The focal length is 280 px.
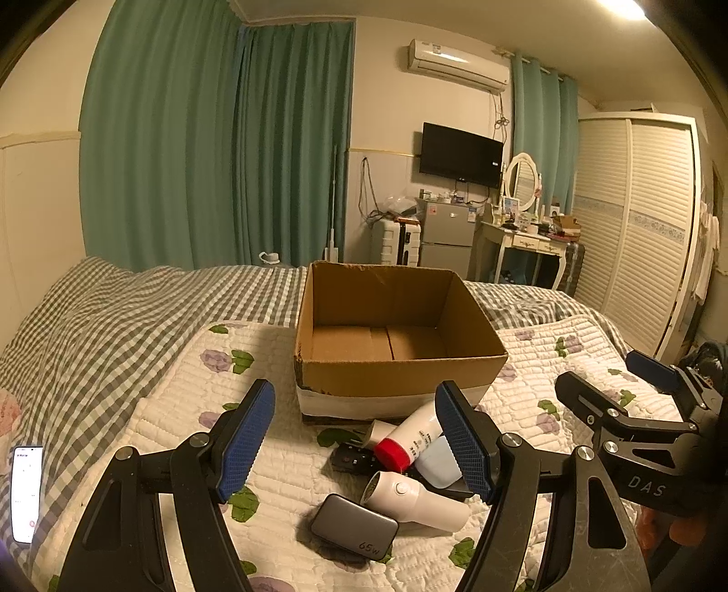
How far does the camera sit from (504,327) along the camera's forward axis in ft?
1.547

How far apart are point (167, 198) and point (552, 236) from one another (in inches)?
102.38

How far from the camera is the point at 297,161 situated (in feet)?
6.391

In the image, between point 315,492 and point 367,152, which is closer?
point 315,492

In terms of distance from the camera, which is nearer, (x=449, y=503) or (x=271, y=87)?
(x=449, y=503)

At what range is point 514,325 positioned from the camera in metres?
0.467

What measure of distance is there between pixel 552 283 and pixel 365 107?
2149mm

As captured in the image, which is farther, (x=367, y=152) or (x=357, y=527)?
(x=367, y=152)

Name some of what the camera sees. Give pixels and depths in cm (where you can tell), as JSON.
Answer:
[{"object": "lit phone", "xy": [26, 494]}, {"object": "louvred wardrobe", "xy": [637, 228]}, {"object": "red cap", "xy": [392, 455], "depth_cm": 21.9}, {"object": "open cardboard box", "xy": [391, 337], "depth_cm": 43.1}, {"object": "round button", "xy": [401, 489], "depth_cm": 19.8}]

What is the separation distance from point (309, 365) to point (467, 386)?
165 millimetres

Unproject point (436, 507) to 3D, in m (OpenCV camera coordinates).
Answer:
(0.074, 0.171, 0.193)

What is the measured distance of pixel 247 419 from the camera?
0.285 feet

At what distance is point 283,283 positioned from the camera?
564 millimetres

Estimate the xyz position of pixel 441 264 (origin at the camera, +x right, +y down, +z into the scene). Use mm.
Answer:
(645, -345, 1939)

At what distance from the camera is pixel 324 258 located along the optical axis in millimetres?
2328

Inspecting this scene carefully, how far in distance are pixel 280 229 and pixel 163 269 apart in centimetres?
168.8

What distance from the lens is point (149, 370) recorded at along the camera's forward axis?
0.853ft

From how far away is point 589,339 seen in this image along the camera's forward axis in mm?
415
